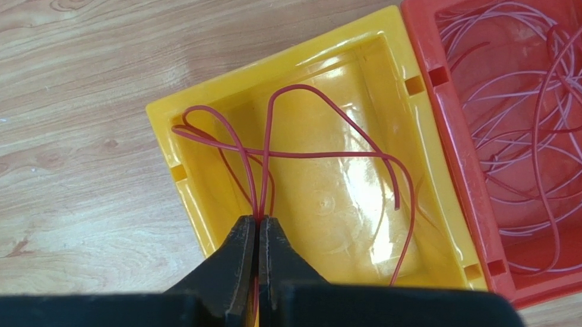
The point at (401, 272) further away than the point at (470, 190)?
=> yep
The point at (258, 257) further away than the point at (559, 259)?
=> nope
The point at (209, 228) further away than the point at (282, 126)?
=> nope
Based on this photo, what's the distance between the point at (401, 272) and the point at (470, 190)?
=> Looks like 4.1in.
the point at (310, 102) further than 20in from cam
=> nope
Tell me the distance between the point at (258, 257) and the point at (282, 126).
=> 6.0in or so.
